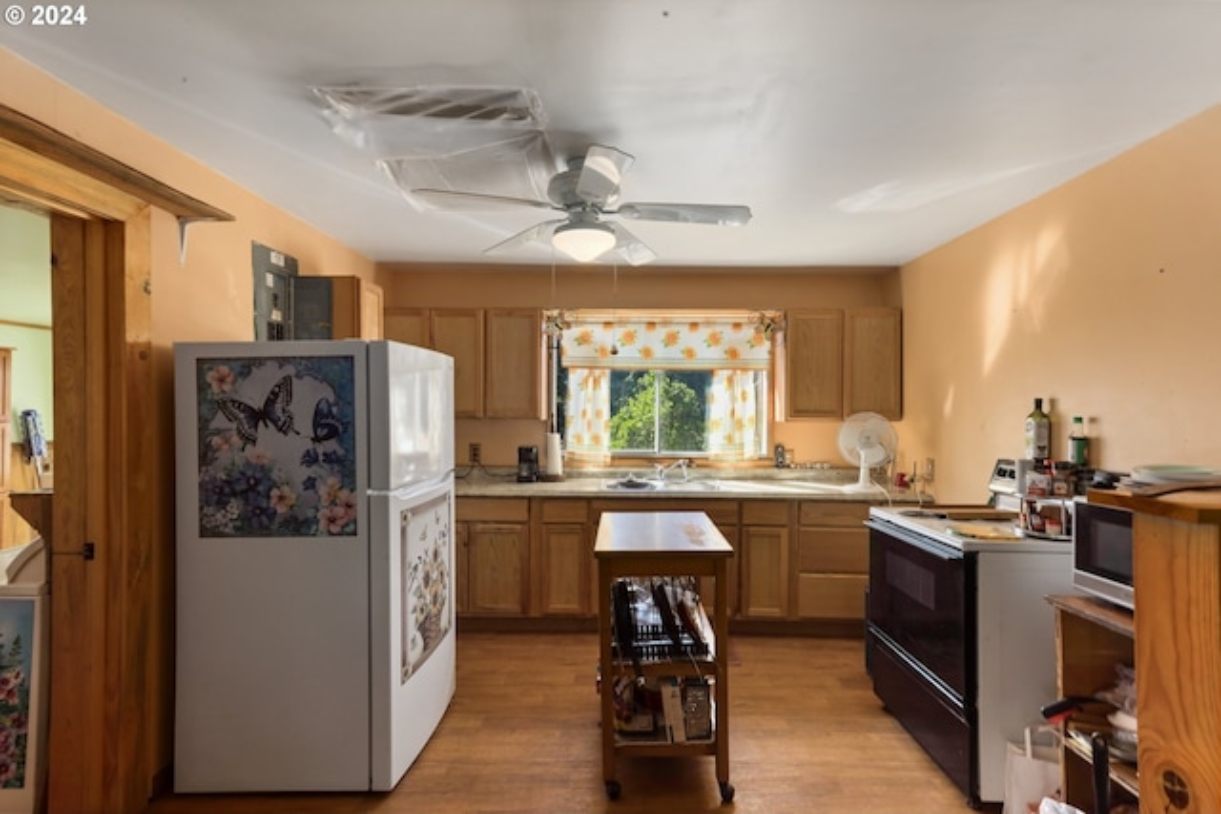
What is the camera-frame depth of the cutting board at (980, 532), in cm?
210.7
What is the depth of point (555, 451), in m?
3.941
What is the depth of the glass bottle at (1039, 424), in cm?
243.4
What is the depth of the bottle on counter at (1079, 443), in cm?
223.0
